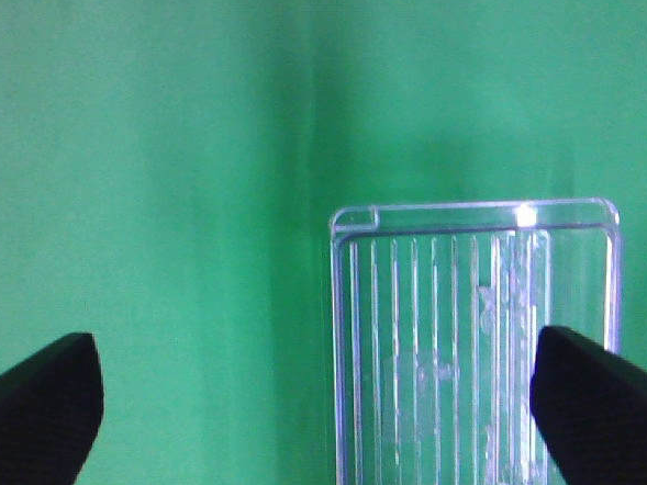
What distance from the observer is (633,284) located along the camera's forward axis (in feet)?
1.03

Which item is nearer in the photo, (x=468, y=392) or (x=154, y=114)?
(x=154, y=114)

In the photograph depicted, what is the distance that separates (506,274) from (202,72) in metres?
0.19

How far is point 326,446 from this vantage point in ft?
0.99

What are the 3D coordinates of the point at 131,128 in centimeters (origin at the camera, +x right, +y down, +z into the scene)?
(-9.5, -5.7, 26.8)

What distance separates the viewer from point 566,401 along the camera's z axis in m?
0.11

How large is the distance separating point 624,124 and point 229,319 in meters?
0.24

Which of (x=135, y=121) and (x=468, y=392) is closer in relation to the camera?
(x=135, y=121)

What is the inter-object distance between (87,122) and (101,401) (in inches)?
7.21

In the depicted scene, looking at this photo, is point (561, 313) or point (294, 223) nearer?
point (294, 223)

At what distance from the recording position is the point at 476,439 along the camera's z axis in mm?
312

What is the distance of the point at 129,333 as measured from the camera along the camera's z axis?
0.28m

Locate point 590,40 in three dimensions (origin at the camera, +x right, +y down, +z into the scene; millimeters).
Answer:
(144, -109, 293)

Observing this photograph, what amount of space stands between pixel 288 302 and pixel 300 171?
70 millimetres

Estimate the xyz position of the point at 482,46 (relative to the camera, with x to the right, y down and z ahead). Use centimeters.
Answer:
(8.4, -10.4, 28.6)

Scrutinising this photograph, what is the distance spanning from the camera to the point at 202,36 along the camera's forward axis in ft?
0.88

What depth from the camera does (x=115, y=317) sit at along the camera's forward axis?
0.28 metres

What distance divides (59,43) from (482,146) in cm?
22.0

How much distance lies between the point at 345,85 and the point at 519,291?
14.8 centimetres

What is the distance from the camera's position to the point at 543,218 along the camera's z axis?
0.30 meters

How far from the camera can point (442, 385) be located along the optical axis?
0.30 m
